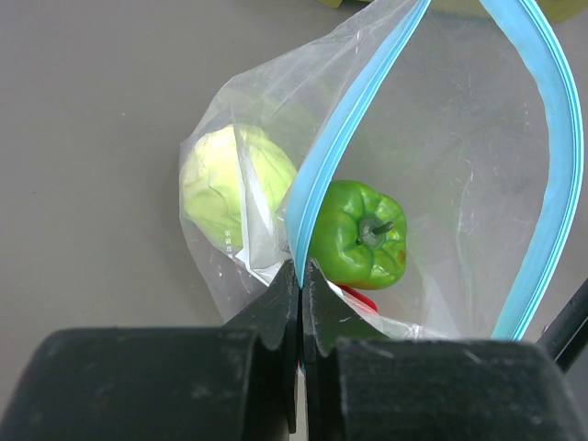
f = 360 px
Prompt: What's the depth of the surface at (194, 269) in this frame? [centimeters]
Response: Roughly 31.5 cm

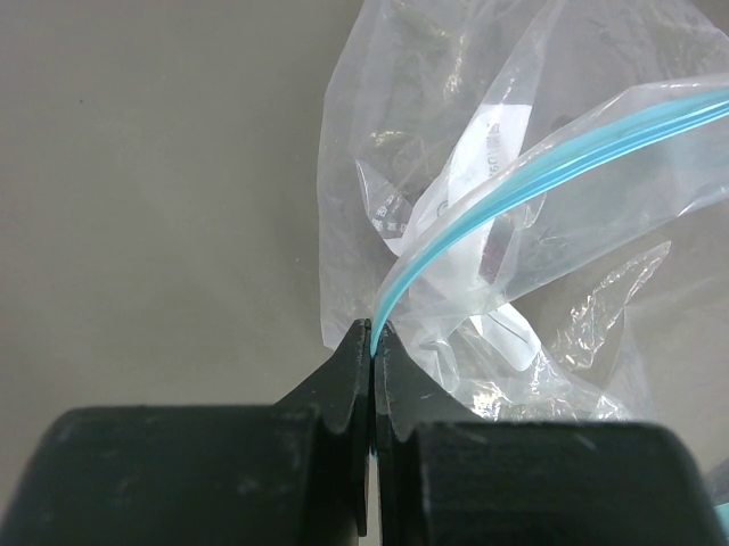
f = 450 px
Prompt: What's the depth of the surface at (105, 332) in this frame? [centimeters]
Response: Roughly 26.9 cm

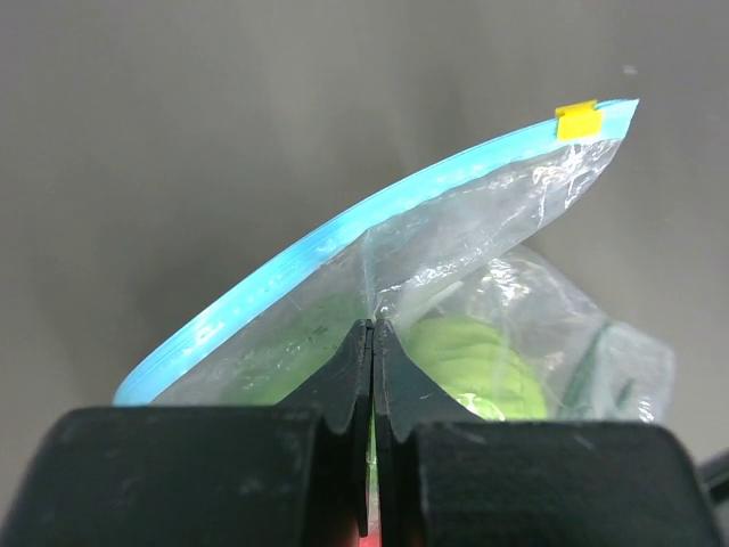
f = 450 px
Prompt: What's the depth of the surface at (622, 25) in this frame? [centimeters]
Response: Roughly 29.0 cm

